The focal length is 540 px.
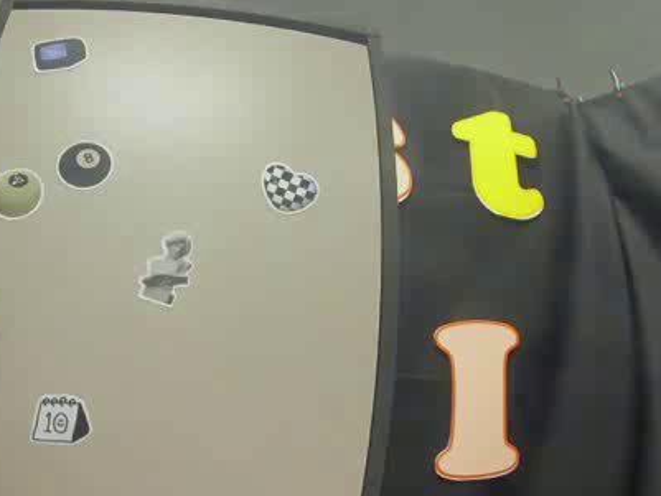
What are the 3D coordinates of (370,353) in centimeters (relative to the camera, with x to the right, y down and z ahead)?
(3.3, 9.2, 41.4)

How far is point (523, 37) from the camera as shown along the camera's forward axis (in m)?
2.002

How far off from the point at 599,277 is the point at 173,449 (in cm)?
85.5

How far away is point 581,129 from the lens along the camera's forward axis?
40.89 inches

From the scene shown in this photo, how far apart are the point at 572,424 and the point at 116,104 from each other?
888 millimetres

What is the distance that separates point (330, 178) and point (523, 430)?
2.181ft

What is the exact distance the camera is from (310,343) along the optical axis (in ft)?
1.315

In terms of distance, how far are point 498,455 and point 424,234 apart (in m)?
0.441

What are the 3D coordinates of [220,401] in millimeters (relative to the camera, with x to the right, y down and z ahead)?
(-77, 126, 368)

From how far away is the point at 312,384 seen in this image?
39.3 cm

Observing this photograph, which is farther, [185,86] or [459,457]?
[459,457]

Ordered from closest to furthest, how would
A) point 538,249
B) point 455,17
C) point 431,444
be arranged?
1. point 431,444
2. point 538,249
3. point 455,17

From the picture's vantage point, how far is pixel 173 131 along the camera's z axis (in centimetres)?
41.3

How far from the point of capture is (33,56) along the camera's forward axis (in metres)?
0.397

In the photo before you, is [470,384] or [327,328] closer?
[327,328]

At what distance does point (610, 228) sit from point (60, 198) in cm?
94.2

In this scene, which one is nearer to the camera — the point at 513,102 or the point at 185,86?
the point at 185,86

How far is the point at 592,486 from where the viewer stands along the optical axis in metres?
0.809

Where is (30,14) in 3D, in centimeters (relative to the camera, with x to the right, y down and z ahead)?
(-25.2, -27.1, 41.0)

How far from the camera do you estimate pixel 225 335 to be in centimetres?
38.1

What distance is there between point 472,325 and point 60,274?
27.53 inches

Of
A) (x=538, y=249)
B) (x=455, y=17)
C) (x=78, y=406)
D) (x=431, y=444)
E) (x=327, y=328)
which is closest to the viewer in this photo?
(x=78, y=406)

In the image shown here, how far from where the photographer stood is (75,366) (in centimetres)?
33.9
